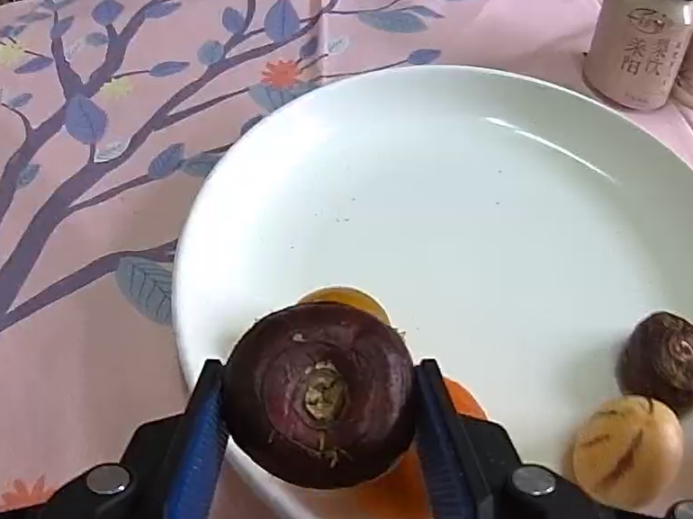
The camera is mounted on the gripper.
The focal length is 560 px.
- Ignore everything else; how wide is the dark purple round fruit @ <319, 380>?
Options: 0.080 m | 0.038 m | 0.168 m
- 0.038 m
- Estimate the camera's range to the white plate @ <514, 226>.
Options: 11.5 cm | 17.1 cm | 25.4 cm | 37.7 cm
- 25.4 cm
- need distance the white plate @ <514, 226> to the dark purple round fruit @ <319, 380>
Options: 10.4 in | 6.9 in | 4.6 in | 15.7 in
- 6.9 in
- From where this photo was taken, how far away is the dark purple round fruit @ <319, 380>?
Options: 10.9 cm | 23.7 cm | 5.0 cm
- 10.9 cm
